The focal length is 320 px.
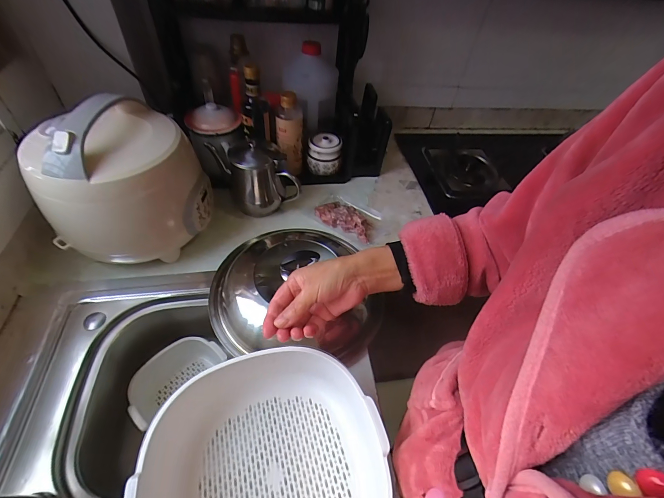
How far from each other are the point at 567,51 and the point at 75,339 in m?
1.431

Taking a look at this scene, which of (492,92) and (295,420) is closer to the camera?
(295,420)

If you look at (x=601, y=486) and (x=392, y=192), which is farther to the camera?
(x=392, y=192)

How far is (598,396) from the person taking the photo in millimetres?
142

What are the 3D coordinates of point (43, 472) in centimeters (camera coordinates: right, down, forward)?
(-36.1, 28.0, 39.9)

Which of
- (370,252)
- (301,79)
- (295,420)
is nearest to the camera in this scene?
(370,252)

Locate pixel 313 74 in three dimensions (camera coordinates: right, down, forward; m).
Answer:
(-0.043, -0.400, 0.733)

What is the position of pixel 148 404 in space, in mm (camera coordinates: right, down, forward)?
(-335, 284, 584)

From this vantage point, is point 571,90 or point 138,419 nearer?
point 138,419

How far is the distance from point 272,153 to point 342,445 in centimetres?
54.3

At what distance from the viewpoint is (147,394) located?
23.17 inches

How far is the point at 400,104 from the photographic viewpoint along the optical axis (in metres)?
0.955

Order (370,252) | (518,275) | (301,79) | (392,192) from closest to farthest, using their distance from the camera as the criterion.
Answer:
(518,275), (370,252), (301,79), (392,192)

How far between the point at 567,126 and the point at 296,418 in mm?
1257

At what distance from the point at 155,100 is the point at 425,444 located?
0.800 meters

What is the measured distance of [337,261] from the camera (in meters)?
0.377

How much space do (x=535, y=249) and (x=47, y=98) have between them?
0.877 metres

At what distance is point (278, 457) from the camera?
416 millimetres

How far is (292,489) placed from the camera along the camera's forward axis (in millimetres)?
395

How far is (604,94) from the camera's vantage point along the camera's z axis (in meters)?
1.056

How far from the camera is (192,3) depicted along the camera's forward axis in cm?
60.9

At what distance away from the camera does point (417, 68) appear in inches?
34.39

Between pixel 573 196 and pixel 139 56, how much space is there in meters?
0.968
